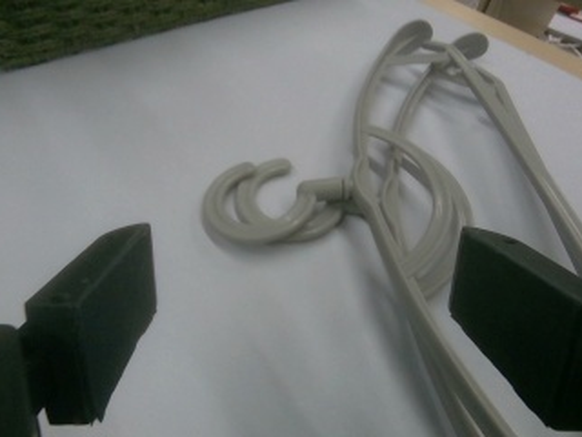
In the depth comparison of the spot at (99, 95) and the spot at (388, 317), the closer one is the spot at (388, 317).
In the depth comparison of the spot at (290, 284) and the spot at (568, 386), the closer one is the spot at (568, 386).
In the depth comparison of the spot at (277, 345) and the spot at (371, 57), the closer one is the spot at (277, 345).
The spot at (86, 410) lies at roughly 6.6 cm from the camera.
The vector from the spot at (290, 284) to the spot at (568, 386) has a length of 14.0 cm.
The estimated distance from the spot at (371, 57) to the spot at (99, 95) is 23.8 cm.
